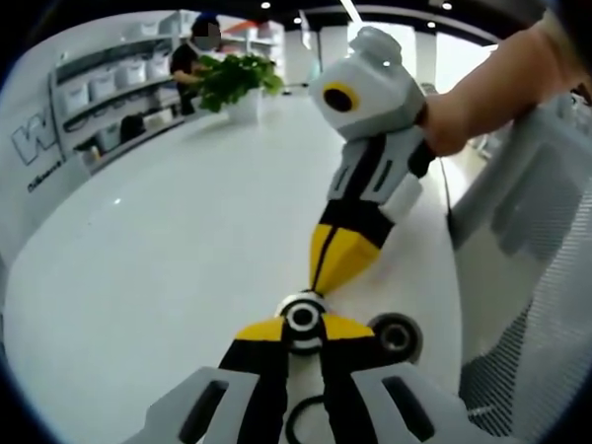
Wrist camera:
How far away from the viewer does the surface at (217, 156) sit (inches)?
Close to 17.1 inches.
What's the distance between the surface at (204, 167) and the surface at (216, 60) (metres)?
Estimated: 0.539 metres.
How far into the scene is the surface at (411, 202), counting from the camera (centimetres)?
That's 11.7 centimetres.
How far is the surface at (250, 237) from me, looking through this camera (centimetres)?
Around 21.8 centimetres.
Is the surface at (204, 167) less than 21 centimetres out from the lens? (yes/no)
no
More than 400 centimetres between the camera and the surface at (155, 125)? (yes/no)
no
